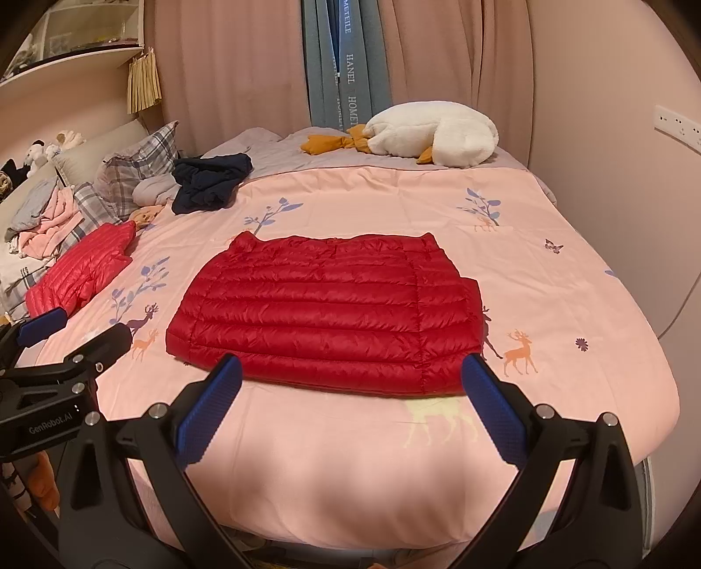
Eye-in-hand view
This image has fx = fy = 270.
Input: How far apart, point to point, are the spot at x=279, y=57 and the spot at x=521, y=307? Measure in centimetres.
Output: 157.6cm
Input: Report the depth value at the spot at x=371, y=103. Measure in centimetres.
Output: 124.1cm
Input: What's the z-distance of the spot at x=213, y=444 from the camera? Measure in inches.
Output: 9.6in
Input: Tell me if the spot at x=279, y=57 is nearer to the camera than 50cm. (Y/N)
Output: N
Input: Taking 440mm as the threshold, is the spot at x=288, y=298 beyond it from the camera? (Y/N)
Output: N
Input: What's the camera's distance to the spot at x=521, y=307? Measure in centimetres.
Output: 37.2cm
